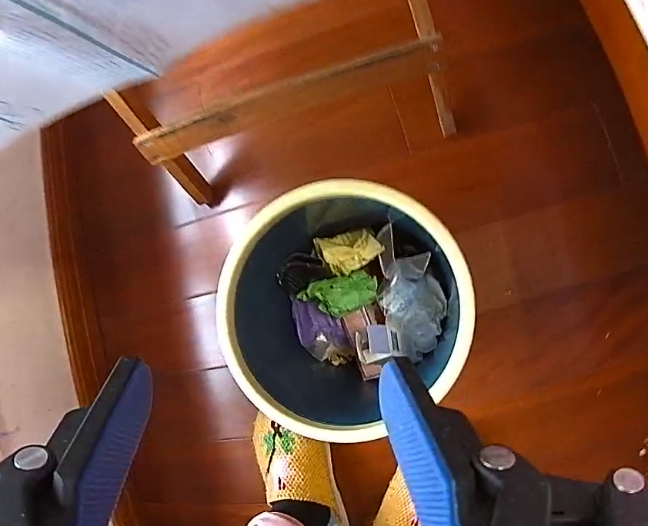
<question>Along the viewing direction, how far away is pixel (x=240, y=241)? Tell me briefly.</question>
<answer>Pixel (x=240, y=241) appears at a camera distance of 45.7 centimetres.</answer>
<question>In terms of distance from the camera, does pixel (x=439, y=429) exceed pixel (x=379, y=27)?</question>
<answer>No.</answer>
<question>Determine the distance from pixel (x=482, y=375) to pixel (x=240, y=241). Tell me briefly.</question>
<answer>Between pixel (x=482, y=375) and pixel (x=240, y=241), the distance is 40.0 centimetres.</answer>
